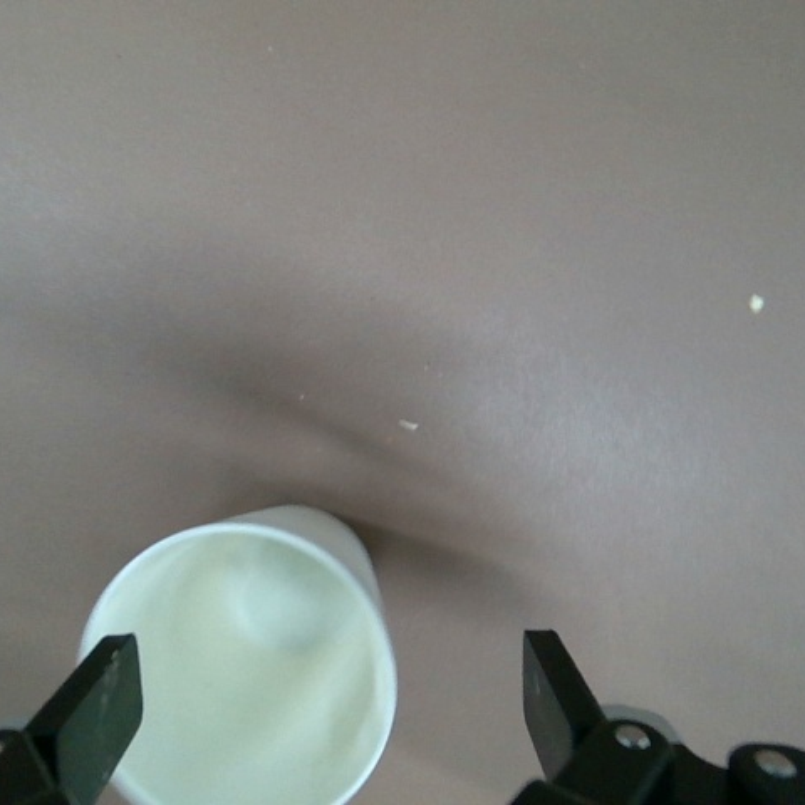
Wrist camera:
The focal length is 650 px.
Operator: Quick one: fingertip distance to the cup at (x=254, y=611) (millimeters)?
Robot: 76 mm.
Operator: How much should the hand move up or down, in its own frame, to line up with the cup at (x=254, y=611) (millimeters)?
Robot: Down by 22 mm.
